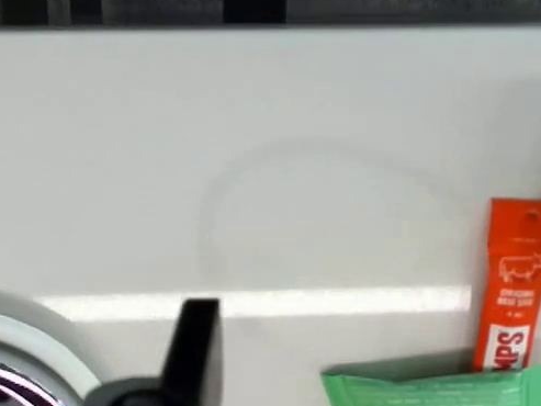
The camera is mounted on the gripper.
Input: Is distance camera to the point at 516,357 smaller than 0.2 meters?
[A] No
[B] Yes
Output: A
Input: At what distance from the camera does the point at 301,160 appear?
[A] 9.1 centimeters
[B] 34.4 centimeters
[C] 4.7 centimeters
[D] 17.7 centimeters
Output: B
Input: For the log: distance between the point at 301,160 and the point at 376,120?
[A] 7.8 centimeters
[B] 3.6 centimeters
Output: B
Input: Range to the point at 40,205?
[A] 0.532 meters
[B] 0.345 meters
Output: B
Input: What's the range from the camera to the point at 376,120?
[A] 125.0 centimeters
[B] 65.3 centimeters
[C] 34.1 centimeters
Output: C
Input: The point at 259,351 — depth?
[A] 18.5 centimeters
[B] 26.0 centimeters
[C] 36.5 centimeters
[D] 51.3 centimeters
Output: C
